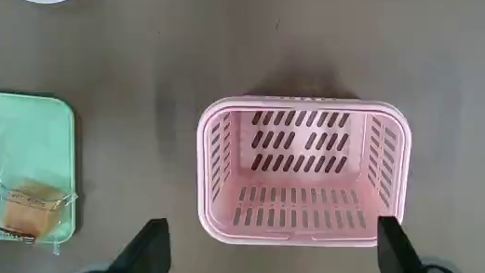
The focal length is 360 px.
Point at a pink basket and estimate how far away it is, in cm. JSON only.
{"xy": [296, 170], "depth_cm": 62.9}
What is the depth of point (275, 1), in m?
0.575
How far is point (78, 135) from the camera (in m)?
0.615
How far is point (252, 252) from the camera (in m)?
0.658
